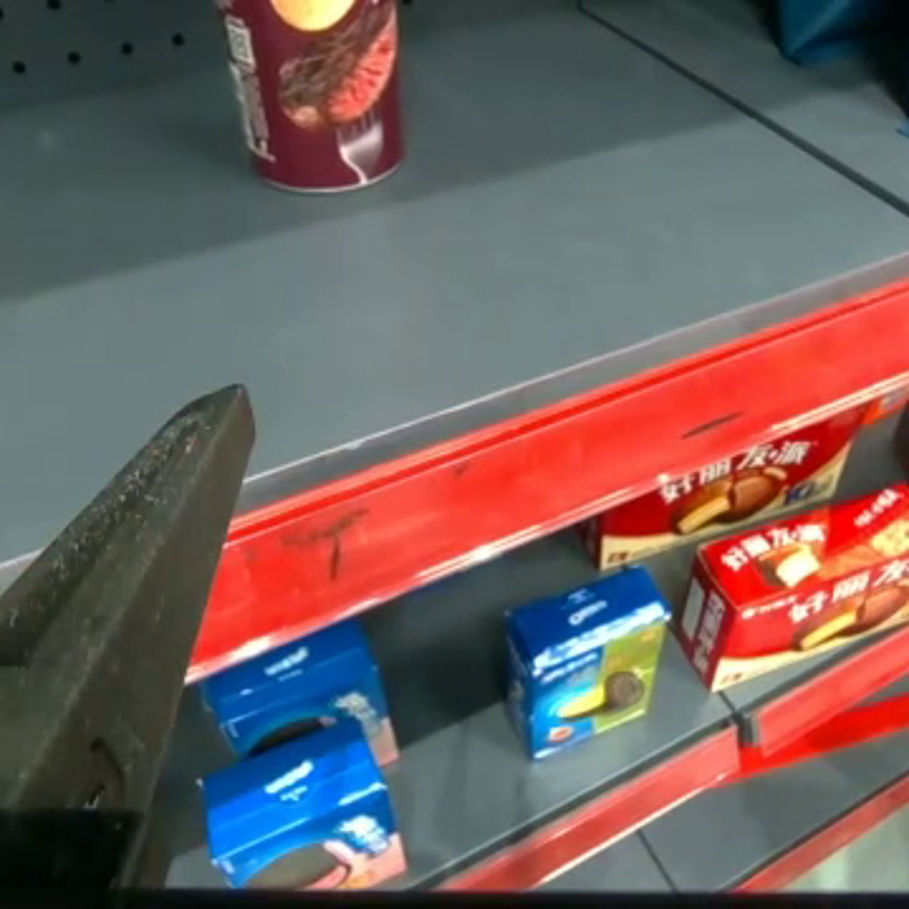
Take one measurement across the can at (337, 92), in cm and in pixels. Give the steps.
Real size ~ 5.6 cm
Edge pixels: (237, 97), (396, 90)
Apparent size = sqrt((396 - 237)**2 + (97 - 90)**2) = 159 px
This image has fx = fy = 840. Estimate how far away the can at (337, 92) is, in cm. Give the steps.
Distance from the camera = focal length * real size / apparent size = 840 * 5.6 / 159 = 29.6 cm
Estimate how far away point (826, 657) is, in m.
0.62
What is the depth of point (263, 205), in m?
0.32
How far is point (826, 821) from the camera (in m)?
0.92
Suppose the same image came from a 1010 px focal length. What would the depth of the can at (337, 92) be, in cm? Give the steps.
Distance from the camera = focal length * real size / apparent size = 1010 * 5.6 / 159 = 35.6 cm
